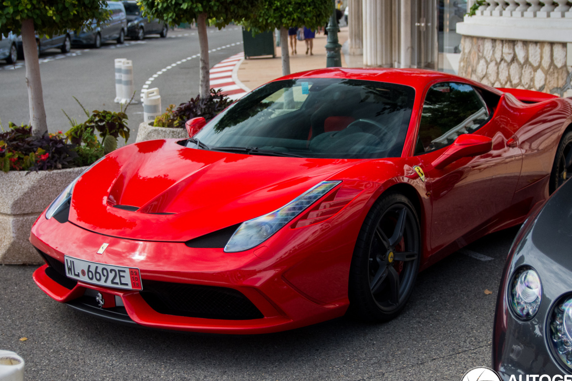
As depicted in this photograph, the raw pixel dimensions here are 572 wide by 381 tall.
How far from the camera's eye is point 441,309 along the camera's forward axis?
3694 mm

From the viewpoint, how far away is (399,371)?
3038mm

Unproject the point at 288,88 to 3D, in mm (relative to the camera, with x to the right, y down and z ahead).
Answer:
(14, -659, 4402)

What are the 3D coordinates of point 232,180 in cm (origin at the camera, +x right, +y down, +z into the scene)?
(-27, -5, 342)

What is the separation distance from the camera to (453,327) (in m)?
3.48

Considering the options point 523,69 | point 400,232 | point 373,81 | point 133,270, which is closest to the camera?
point 133,270

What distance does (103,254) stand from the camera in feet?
10.1

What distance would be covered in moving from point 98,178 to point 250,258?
131 cm

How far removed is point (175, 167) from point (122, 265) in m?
0.86

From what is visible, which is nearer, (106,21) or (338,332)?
(338,332)

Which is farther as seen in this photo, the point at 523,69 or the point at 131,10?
the point at 131,10

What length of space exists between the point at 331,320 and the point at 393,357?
0.49 m

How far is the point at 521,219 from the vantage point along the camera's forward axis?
472 centimetres

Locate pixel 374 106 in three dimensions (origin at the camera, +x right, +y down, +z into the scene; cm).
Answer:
(52, -49, 399)

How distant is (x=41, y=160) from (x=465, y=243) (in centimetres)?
288

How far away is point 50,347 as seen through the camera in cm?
336

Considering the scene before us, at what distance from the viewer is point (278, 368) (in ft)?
10.2

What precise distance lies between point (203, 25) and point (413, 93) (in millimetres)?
3966

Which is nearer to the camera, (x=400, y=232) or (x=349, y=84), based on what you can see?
(x=400, y=232)

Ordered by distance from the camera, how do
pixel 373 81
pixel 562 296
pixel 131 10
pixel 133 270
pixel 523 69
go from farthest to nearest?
pixel 131 10 → pixel 523 69 → pixel 373 81 → pixel 133 270 → pixel 562 296

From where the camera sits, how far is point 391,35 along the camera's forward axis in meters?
17.1

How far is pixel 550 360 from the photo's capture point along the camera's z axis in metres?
1.91

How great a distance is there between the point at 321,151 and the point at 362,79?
0.76m
